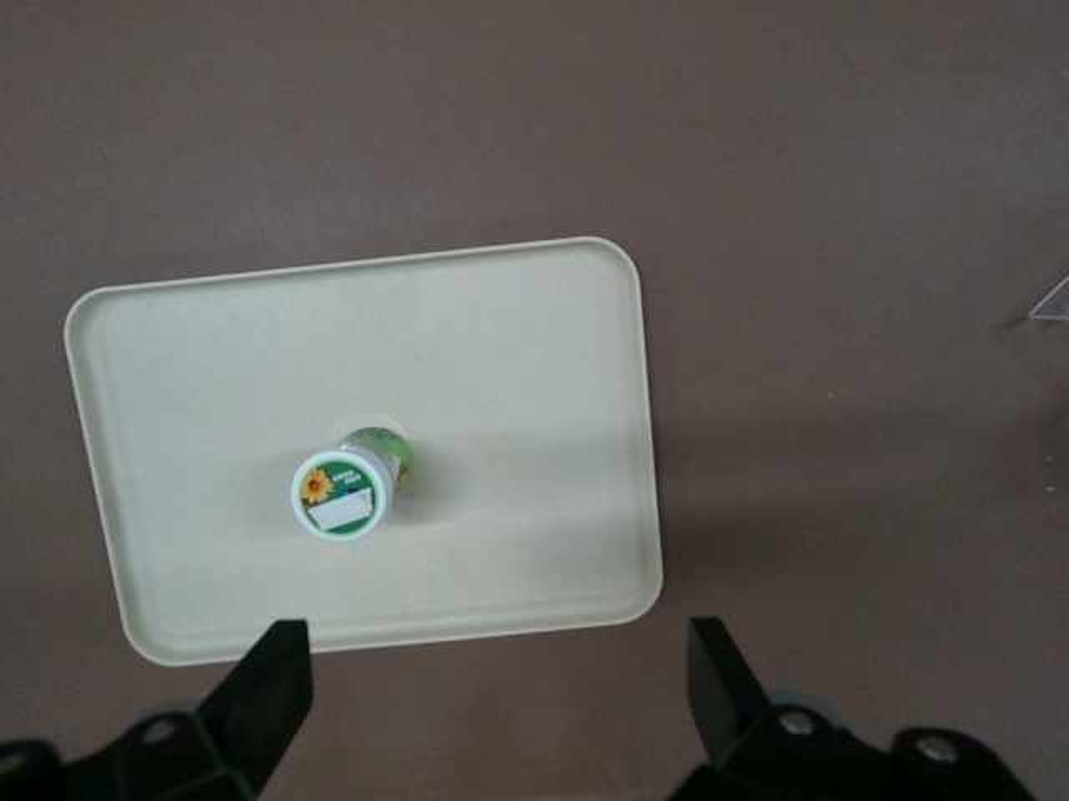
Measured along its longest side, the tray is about 0.387 meters.
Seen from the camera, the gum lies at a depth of 0.344 meters.
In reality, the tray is 0.270 meters wide.
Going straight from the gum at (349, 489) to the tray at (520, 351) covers 0.150 meters.
